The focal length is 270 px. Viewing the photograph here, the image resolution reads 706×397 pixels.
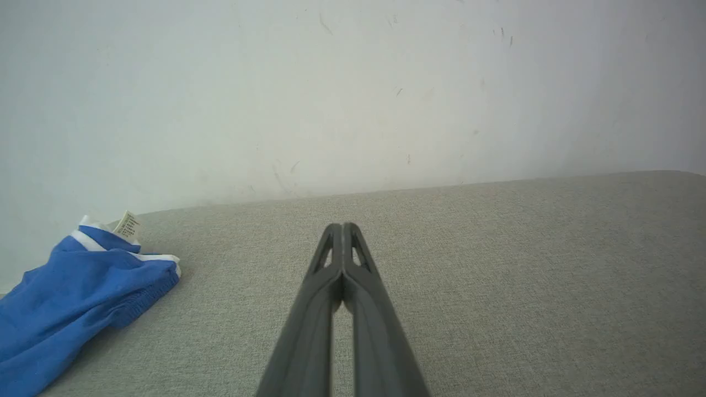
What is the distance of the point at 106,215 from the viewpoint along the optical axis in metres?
0.544

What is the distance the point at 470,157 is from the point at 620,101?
12.56 inches

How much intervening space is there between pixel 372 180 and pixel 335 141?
12.0 cm

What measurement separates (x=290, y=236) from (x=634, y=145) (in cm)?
59.9

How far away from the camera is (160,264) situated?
0.840ft

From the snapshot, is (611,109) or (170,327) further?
(611,109)

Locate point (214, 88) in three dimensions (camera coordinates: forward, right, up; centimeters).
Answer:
(42.7, -22.1, 16.4)

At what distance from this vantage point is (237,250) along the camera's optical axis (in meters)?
0.324

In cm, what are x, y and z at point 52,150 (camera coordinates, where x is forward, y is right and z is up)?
(44.7, -52.9, 7.1)

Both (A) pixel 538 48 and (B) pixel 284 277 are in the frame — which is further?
(A) pixel 538 48

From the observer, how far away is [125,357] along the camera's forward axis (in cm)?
22.7

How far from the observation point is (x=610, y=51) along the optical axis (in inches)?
18.07

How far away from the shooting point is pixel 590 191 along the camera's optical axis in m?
0.322

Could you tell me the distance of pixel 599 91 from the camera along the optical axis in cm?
50.6

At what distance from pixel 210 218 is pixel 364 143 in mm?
294

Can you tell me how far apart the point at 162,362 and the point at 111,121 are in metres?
0.416

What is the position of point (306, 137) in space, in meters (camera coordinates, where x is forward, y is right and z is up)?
(0.498, -0.084, 0.098)

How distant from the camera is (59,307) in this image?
0.689 ft

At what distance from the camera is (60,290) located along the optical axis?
215 millimetres

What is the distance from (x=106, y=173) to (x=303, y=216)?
0.420m

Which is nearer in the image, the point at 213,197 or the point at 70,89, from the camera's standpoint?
the point at 70,89

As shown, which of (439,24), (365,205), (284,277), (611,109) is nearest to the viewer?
(284,277)

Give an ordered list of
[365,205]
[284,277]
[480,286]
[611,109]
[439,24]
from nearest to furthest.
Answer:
[480,286] → [284,277] → [365,205] → [439,24] → [611,109]
